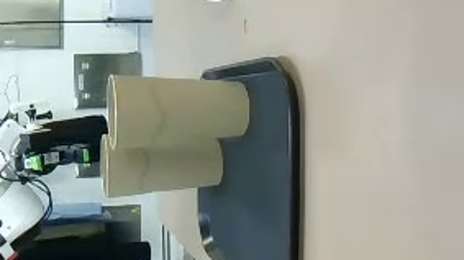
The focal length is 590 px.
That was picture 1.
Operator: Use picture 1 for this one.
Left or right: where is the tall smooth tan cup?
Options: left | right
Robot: left
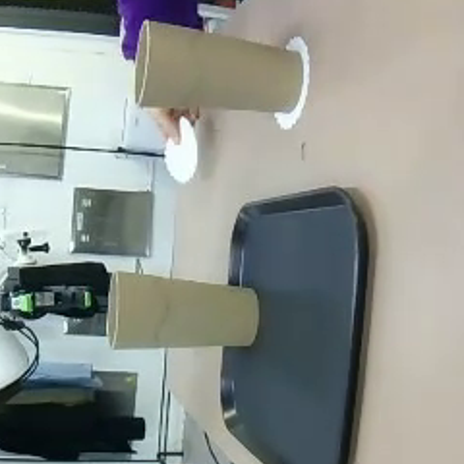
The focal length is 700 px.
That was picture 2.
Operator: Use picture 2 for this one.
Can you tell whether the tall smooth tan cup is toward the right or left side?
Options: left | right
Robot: left
